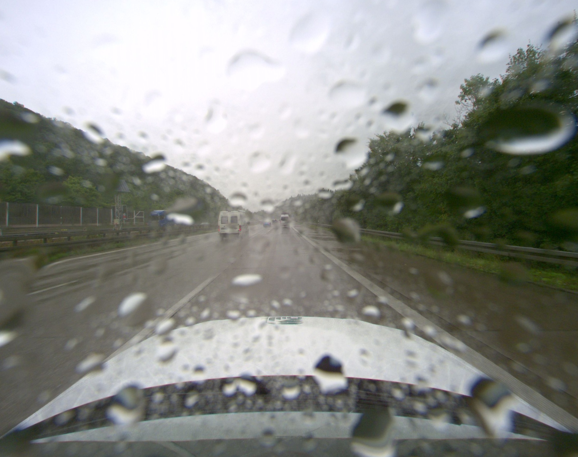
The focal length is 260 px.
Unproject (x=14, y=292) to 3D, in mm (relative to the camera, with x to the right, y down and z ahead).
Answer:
(-6592, 1498, 5895)

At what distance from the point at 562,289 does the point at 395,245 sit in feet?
26.0

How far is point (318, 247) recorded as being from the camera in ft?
46.3

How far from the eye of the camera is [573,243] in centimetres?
917

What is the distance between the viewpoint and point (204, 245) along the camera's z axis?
16679mm

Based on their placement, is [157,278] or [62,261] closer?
[157,278]

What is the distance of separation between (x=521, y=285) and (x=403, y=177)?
16.1 metres

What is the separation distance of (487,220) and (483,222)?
1.23ft

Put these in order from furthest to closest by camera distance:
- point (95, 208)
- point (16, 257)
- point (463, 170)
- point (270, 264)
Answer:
point (95, 208)
point (463, 170)
point (16, 257)
point (270, 264)

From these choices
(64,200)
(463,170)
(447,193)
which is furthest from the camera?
(64,200)

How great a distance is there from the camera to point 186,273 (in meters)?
7.75

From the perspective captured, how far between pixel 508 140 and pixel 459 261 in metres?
6.66

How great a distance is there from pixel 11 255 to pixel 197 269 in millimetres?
8198

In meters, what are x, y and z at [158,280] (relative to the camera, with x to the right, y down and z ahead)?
(-3.56, 1.39, 6.83)

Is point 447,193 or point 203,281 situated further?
point 447,193

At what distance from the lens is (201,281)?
6774mm

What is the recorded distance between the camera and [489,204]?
41.7 ft

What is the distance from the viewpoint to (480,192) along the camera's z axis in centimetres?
1313

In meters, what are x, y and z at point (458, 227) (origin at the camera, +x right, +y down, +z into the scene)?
(10.67, -0.08, 16.73)

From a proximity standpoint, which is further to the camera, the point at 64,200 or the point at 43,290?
the point at 64,200

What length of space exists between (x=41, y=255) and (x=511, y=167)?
2174 centimetres

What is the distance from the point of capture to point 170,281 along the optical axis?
264 inches

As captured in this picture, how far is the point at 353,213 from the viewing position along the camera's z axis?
37.8 m
